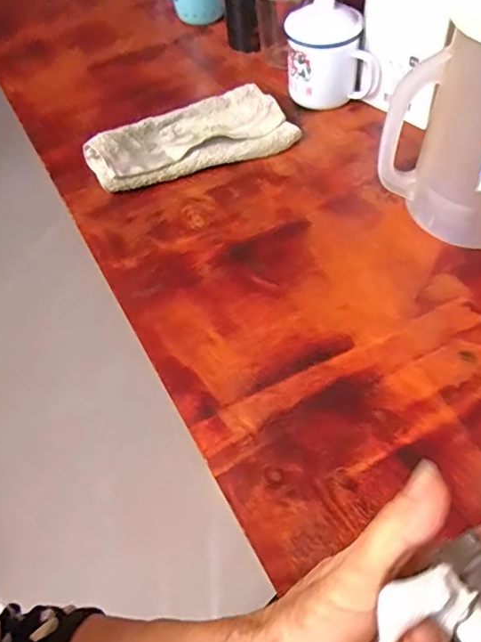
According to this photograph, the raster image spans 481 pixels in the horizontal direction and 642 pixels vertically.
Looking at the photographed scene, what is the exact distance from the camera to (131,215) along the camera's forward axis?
2.046 feet

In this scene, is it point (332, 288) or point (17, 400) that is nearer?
point (332, 288)

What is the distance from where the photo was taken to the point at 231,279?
55.2cm

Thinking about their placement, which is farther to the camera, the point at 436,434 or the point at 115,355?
the point at 115,355

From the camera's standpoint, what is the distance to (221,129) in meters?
0.673

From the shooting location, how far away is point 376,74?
2.171 ft

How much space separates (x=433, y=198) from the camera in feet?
1.760

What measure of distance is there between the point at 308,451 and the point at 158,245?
0.283 meters

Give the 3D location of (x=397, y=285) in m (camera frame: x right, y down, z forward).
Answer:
(0.154, -0.035, 0.522)

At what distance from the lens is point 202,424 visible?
0.459m

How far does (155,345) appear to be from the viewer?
20.25 inches

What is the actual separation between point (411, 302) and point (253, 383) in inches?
6.76

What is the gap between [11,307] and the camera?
125.5 cm

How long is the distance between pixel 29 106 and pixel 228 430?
602mm

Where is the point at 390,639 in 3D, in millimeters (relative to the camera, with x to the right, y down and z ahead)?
(57, 121, 206)

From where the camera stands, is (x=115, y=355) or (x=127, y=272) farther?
(x=115, y=355)

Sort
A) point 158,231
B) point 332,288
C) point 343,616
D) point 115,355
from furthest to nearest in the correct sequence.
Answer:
point 115,355
point 158,231
point 332,288
point 343,616

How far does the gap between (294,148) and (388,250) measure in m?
0.204

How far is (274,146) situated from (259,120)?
0.135ft

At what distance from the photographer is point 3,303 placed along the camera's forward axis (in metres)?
1.253

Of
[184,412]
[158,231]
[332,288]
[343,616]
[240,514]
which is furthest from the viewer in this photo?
[158,231]

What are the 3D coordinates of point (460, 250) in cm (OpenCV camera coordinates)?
(22.2, -7.1, 53.4)

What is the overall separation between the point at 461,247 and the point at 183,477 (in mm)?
819
